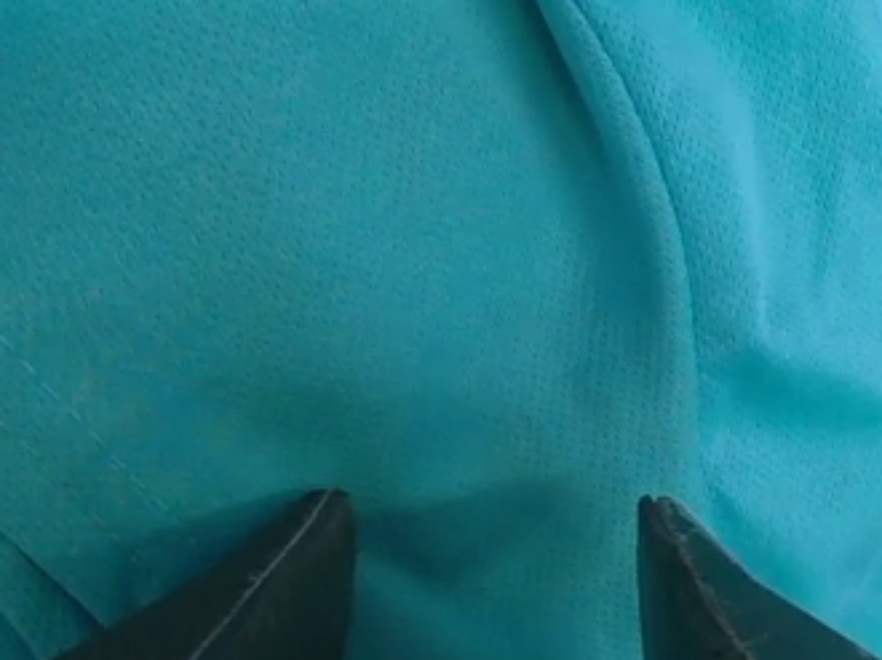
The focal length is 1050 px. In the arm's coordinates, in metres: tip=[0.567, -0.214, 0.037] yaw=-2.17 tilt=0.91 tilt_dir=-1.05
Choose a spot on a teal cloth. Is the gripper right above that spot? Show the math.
Teal cloth: pixel (225, 102)
Where the gripper would land: (489, 511)
Gap right in the image ~ -0.036 m
Gap up in the image ~ 0.054 m
Image right, in the arm's axes = (cos(yaw), sin(yaw)) = (cos(-2.17), sin(-2.17)) = (-0.564, -0.826)
Image up, in the arm's axes = (-sin(yaw), cos(yaw)) = (0.826, -0.564)
Move = gap right * image right + gap up * image up = -0.036 * (-0.564, -0.826) + 0.054 * (0.826, -0.564) = (0.065, -0.001) m
Goal = tip + move = (0.567, -0.214) + (0.065, -0.001) = (0.632, -0.215) m
Distance to move = sqrt(0.065**2 + (-0.001)**2) = 0.065 m
Lined up (within 0.02 m)? 0.065 >= 0.02, so no
